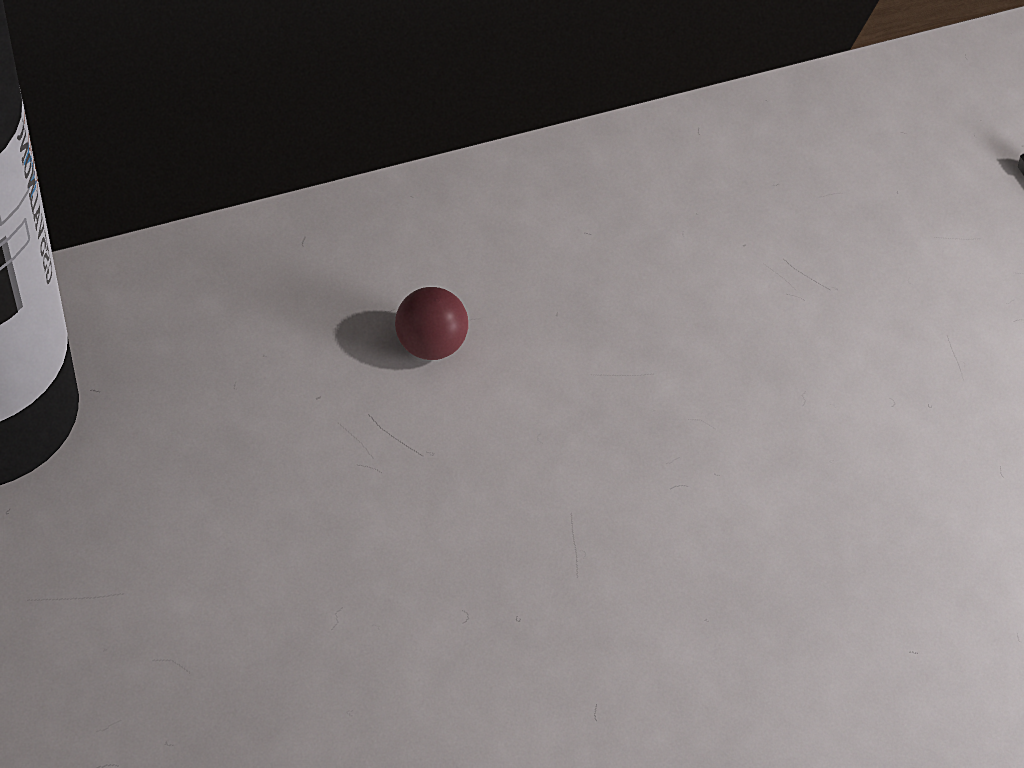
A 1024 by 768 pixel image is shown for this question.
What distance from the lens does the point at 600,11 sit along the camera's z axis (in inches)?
39.53

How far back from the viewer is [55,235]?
0.856 m

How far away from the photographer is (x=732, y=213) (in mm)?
567

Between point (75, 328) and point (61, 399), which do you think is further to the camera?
point (75, 328)

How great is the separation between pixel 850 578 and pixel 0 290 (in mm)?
349

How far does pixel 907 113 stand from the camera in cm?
66.1

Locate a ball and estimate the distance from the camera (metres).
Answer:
(431,323), 0.438 metres

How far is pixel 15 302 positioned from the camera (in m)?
0.322

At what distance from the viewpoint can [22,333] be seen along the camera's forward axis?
335 millimetres

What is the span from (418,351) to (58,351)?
0.474 ft

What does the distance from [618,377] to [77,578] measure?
0.245 metres

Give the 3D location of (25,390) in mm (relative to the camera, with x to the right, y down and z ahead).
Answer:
(-167, 2, 355)

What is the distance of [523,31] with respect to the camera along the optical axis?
967mm

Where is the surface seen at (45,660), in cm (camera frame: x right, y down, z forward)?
(-15.9, 9.5, 35.3)

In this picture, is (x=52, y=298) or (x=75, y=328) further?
(x=75, y=328)

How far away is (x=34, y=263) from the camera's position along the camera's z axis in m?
0.324

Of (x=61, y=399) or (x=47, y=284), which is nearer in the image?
(x=47, y=284)

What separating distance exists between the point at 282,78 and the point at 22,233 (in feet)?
1.918
